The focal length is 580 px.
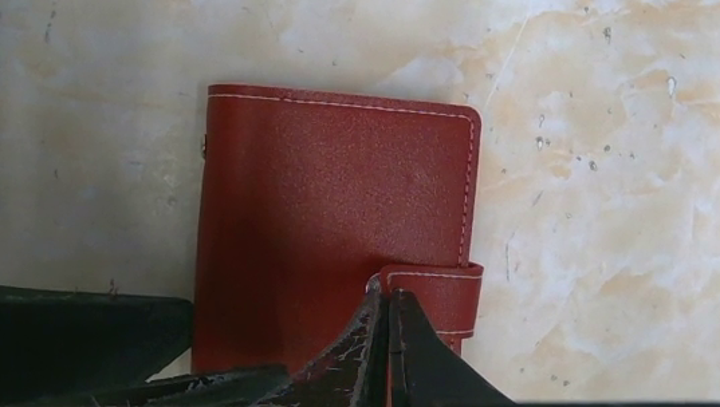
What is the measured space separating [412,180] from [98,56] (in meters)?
0.088

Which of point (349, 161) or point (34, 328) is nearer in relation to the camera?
point (34, 328)

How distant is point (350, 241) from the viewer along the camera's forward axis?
159mm

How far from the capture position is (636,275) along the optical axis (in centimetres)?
19.6

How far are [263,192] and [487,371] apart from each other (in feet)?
0.316

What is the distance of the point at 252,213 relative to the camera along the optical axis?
0.517 ft

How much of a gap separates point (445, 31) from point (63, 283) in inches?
5.09

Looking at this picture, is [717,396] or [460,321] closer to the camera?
[460,321]

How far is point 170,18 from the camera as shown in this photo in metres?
0.160

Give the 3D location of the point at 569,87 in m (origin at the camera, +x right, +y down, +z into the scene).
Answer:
(0.068, -0.037, 0.183)

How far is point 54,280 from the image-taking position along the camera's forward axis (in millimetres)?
163

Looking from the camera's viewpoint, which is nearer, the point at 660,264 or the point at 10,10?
the point at 10,10

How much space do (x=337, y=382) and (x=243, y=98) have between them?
0.300 ft

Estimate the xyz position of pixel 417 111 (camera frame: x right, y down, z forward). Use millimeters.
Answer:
(16, -25, 157)

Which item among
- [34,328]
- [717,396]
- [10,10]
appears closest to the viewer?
[34,328]

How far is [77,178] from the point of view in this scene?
16.1 cm

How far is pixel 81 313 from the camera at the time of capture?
0.139 metres

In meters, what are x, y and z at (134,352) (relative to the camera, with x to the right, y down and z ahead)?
(-0.058, 0.039, 0.153)

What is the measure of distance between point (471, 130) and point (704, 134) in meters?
0.097

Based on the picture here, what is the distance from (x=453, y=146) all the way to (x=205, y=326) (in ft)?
0.275

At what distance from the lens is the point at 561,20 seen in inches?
7.09

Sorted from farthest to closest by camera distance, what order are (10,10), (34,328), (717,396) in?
(717,396) > (10,10) > (34,328)

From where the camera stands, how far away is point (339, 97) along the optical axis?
0.512ft
